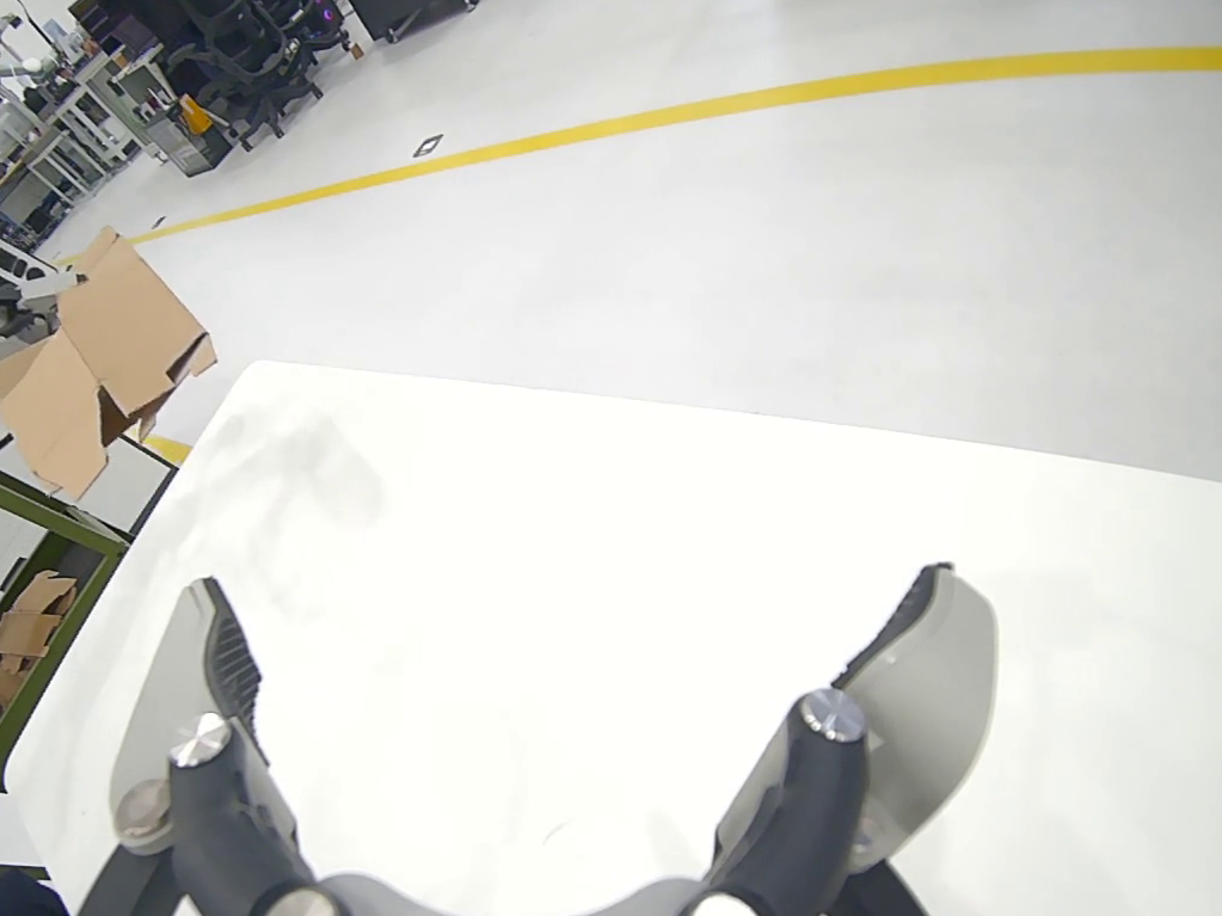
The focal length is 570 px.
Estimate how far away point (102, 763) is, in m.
0.534
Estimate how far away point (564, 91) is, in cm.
207.0
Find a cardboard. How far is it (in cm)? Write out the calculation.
Pixel: (123, 345)
Edges: (18, 442), (167, 288)
Span in pixels = sqrt((167 - 18)^2 + (442 - 288)^2) = 214 px
Physical span: about 15.7 cm
Depth = focal length * physical span / span in pixels = 570 * 15.7 / 214 = 41.8 cm
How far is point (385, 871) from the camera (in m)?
0.368
